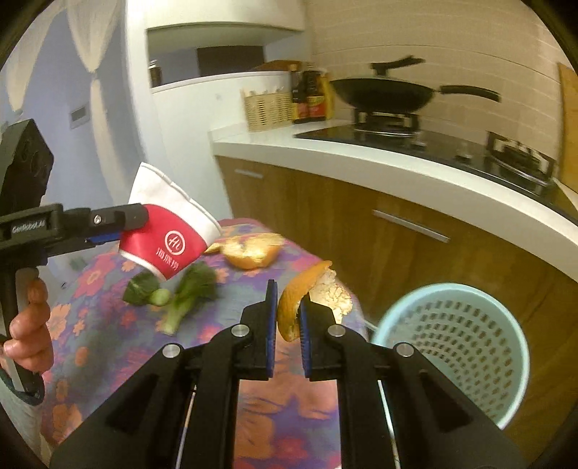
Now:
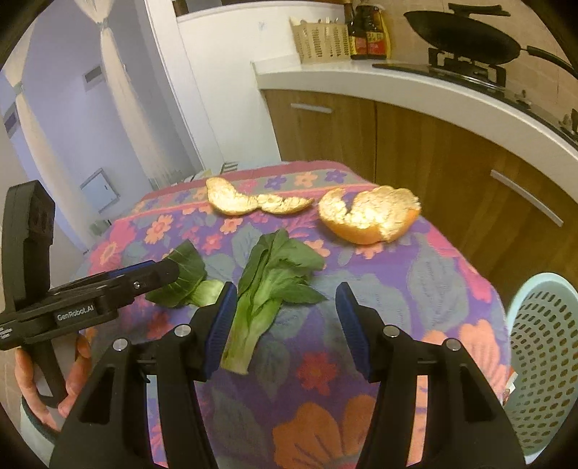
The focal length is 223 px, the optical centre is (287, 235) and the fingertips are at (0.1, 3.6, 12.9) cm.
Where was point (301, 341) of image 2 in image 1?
[204, 319]
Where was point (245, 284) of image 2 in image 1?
[177, 286]
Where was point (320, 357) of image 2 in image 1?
[212, 327]
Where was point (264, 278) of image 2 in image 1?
[186, 284]
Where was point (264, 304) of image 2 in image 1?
[186, 298]
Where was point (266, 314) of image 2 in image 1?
[187, 304]
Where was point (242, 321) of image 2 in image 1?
[173, 306]
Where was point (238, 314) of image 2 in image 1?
[171, 303]
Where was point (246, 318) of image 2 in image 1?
[175, 304]
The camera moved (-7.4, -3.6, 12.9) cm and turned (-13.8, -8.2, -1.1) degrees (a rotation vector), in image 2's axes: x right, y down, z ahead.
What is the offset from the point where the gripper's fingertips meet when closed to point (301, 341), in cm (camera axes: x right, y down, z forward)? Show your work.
Match in image 1: (204, 319)
Lens distortion: noticeable, but triangulation still works here
With the camera's turn undone = (204, 319) rotated by (13.8, 8.2, 1.1) degrees = (241, 258)
Disparity in y = 258 - 341 = -83 px
Pixels from centre = 258 - 235 = 23 px
Depth = (focal length * move down - pixels from centre * move ahead) / disparity = (223 * (-3.6) - 23 * 12.9) / (-83) = (-802.8 - 296.7) / (-83) = -1099.5 / (-83) = 13.2 cm
Right of the camera ≈ 0.9 cm
Down from the camera ≈ 6.8 cm
Offset = (right, down, depth) - fingertips = (0.9, 6.8, 13.2) - (0.1, 3.6, 12.9) = (0.8, 3.2, 0.3) cm
If I closed now, would that point be between the fingertips? no
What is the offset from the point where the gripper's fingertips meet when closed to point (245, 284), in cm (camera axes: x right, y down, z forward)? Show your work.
Match in image 1: (177, 286)
Lens distortion: too large to triangulate
Depth by eye ≈ 15.1 cm
Right of the camera = (x - centre x) * depth / focal length = (245 - 287) * 15.1 / 223 = -2.8 cm
Down from the camera = (y - centre y) * depth / focal length = (284 - 235) * 15.1 / 223 = 3.3 cm
Offset = (right, down, depth) - fingertips = (-2.8, 3.3, 15.1) - (0.1, 3.6, 12.9) = (-2.9, -0.3, 2.2) cm
If I closed now, would that point be between the fingertips? no
